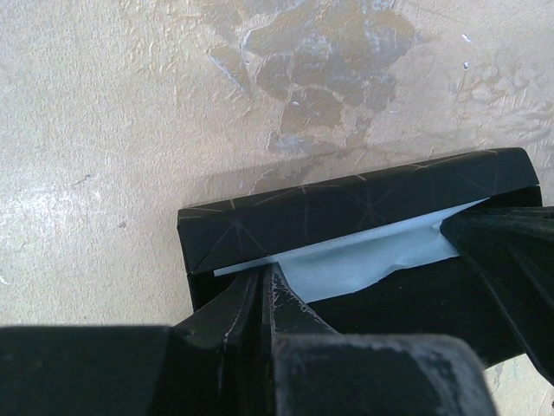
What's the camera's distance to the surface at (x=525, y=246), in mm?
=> 134 mm
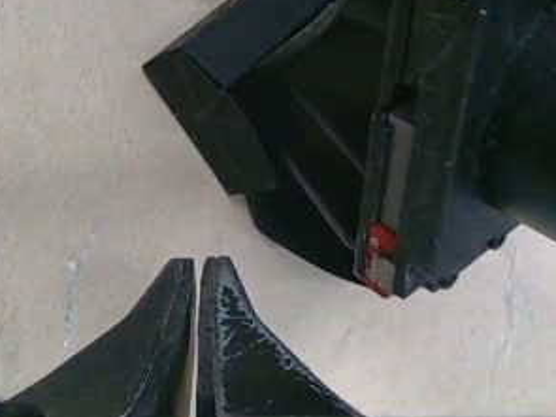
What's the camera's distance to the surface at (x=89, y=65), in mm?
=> 222 mm
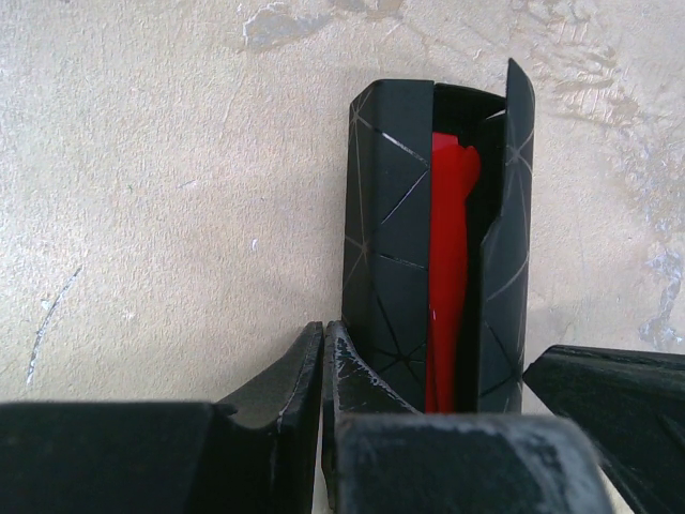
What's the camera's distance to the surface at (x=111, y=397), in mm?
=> 129 mm
